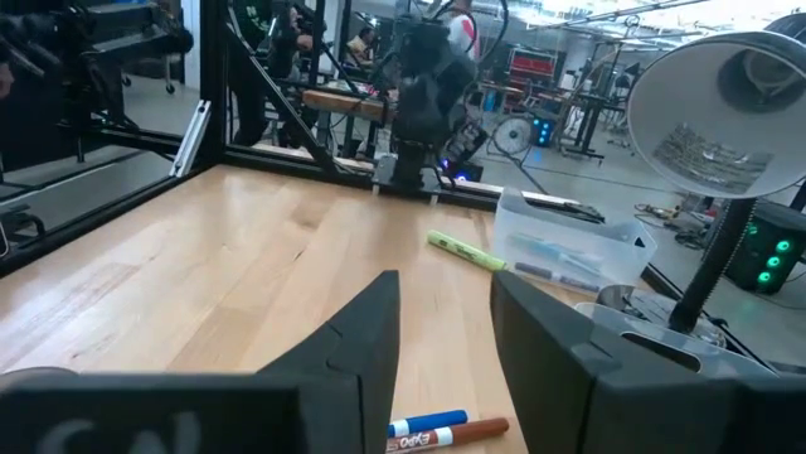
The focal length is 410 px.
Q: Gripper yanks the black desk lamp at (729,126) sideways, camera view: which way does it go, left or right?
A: left
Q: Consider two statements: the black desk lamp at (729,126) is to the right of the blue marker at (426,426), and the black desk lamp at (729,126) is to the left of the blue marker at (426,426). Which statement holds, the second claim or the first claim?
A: the first claim
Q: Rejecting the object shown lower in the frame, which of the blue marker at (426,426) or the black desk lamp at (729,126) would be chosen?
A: the black desk lamp
